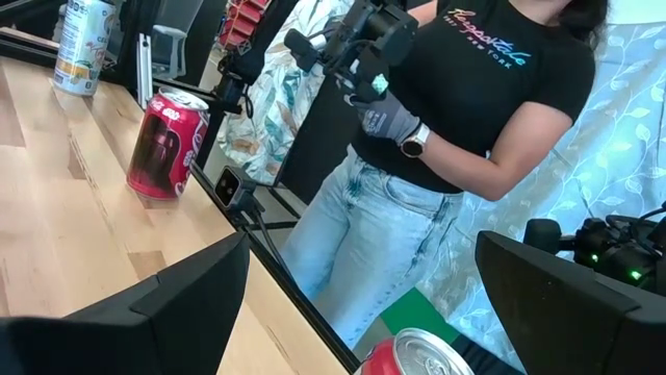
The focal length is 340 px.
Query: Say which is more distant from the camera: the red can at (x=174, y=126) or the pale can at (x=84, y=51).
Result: the pale can
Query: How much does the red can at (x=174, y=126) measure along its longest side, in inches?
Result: 5.2 inches
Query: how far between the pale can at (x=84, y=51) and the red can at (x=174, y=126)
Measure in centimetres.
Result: 29.8 centimetres
